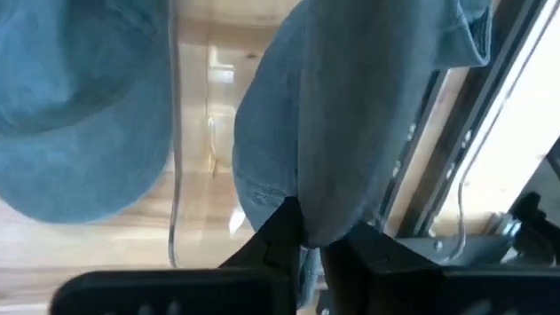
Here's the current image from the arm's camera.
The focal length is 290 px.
the spot at 90,37 observed depth - 17 centimeters.
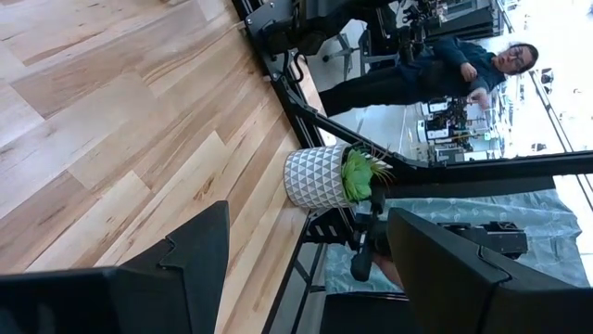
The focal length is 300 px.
the spot at 242,186 observed depth - 53 centimeters.
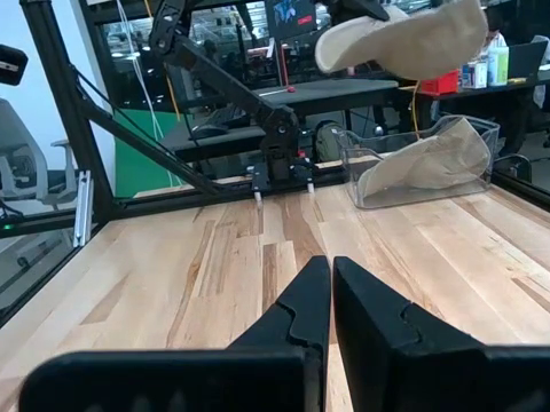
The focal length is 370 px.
the spot at 42,110 observed depth - 318 centimeters.
